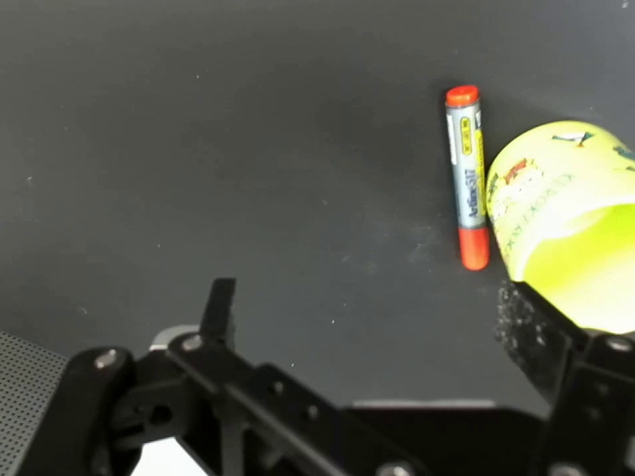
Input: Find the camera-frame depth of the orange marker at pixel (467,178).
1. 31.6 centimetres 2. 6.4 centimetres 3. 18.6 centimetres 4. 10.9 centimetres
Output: 1. 31.6 centimetres
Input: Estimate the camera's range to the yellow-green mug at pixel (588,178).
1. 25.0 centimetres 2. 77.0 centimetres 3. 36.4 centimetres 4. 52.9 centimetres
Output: 1. 25.0 centimetres
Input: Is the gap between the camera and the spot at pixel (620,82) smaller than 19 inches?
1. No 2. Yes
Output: 2. Yes
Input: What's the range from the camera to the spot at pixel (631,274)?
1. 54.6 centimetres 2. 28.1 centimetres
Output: 2. 28.1 centimetres
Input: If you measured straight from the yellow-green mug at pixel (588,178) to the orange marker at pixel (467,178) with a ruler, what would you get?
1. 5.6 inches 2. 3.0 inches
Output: 2. 3.0 inches
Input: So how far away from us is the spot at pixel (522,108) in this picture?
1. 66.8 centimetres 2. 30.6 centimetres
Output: 2. 30.6 centimetres
